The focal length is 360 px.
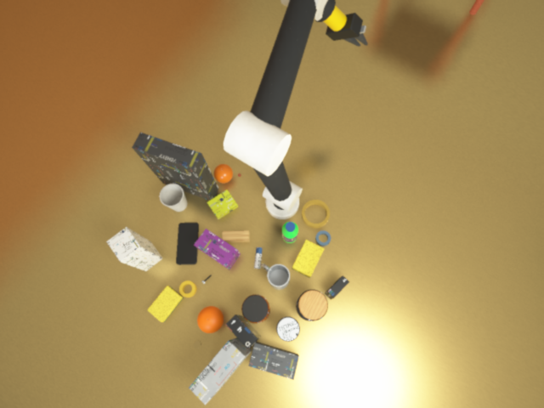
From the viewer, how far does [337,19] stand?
3.022 ft

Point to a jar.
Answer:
[256, 308]

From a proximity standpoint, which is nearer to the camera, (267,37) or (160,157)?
(160,157)

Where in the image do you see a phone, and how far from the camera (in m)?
(186, 244), 1.231 m

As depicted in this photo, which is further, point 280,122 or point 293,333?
point 293,333

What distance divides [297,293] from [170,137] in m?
0.747

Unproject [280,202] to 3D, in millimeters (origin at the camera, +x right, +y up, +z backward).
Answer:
(25, 4, -1133)

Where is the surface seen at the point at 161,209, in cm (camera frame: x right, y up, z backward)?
(-39.2, -2.0, -128.2)

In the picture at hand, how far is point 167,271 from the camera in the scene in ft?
3.979

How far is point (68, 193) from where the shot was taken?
1312 mm

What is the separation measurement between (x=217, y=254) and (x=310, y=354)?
0.426 metres

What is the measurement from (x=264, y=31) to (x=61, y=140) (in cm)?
92.4

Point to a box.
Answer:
[218, 249]

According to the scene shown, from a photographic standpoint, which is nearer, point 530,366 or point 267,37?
point 530,366

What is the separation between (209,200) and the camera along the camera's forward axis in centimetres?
128.1

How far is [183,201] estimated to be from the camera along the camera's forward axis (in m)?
1.213

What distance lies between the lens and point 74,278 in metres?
1.215

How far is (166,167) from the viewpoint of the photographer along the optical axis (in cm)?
109.4

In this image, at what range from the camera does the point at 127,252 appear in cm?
102.8

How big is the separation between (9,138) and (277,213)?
3.553ft
